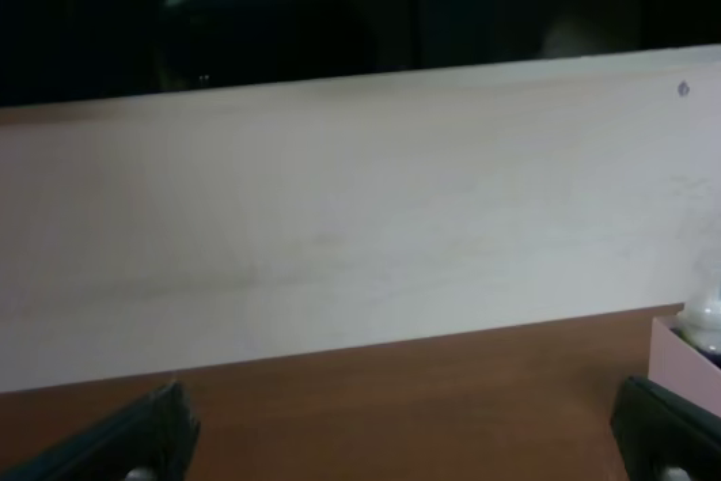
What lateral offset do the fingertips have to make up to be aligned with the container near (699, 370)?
It's 26.8 cm to the right.
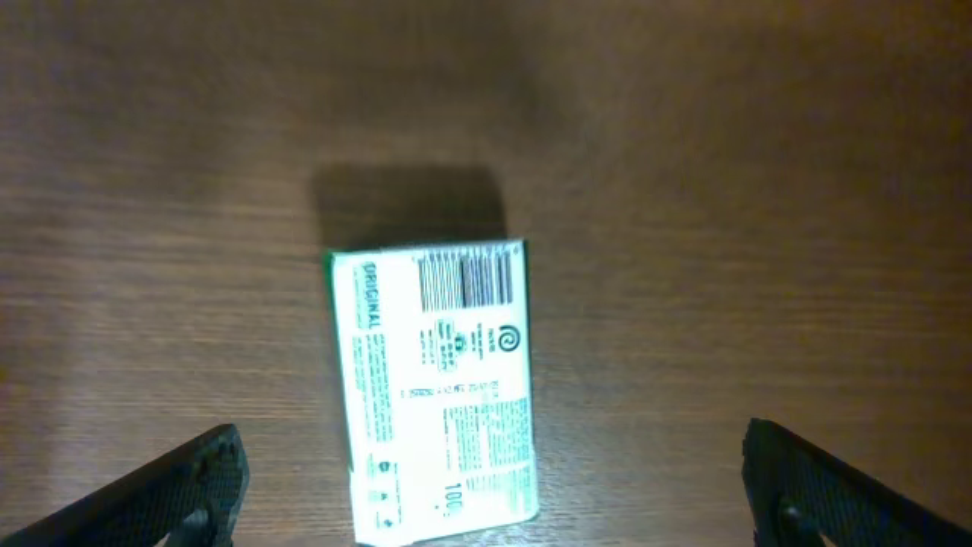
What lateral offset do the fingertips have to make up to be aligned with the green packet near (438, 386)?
It's 1.2 cm to the left.
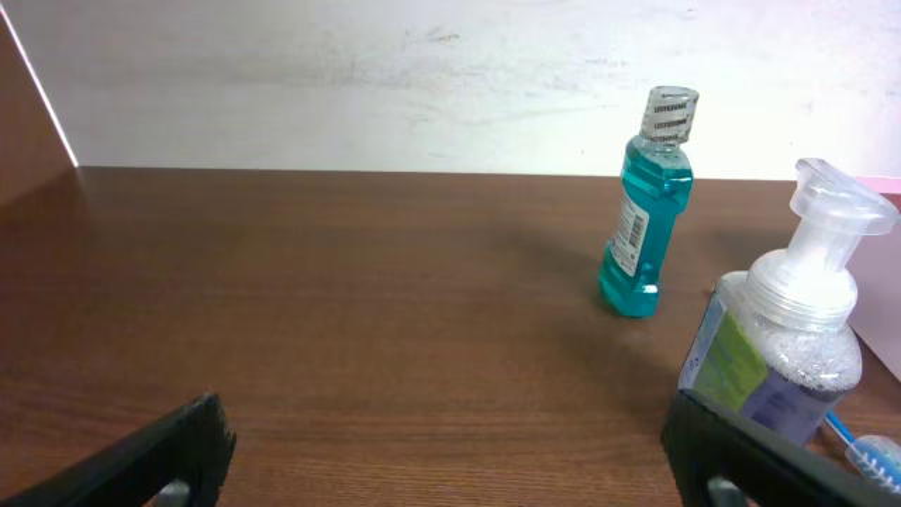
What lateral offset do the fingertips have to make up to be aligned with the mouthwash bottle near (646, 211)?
It's 14.0 cm to the right.
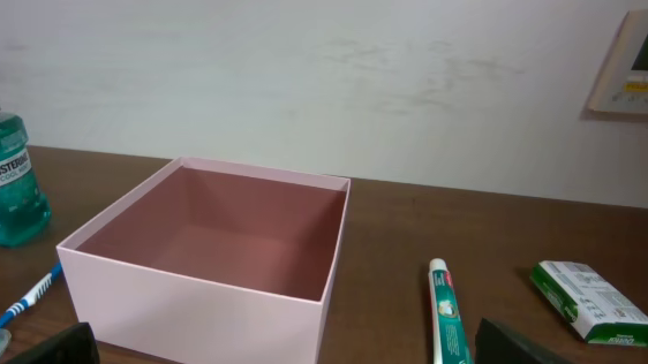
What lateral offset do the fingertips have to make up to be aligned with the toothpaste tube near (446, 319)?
It's 14.5 cm to the right.
